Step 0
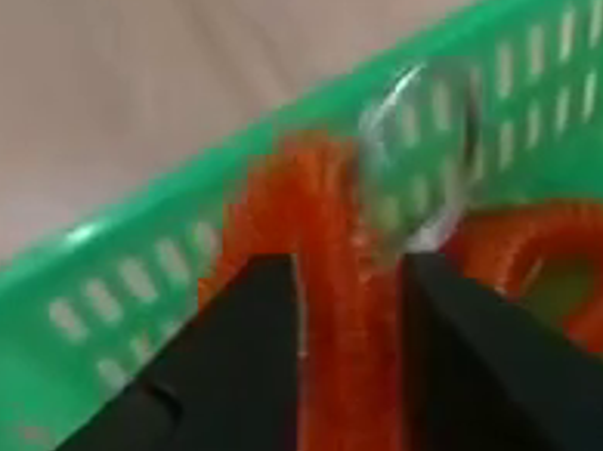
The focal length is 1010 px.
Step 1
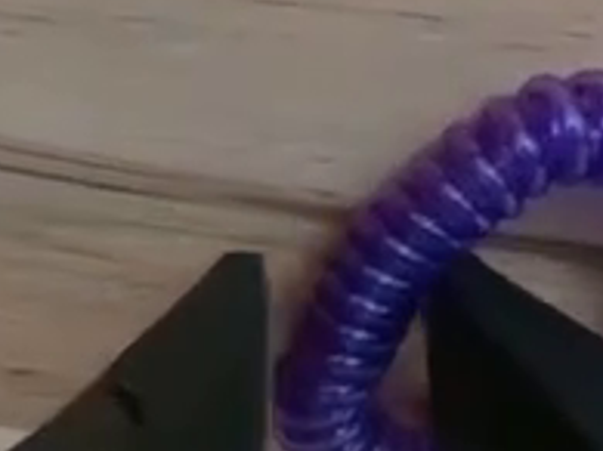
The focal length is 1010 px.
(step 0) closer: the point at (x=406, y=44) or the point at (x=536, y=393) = point at (x=536, y=393)
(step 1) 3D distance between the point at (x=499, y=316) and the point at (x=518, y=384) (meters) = 0.010
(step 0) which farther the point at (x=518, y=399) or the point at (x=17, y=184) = point at (x=17, y=184)
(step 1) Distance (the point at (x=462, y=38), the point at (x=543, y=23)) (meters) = 0.007
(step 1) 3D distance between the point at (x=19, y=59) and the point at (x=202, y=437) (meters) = 0.046
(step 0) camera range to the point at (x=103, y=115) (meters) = 0.236
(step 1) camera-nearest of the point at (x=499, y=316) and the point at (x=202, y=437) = point at (x=202, y=437)
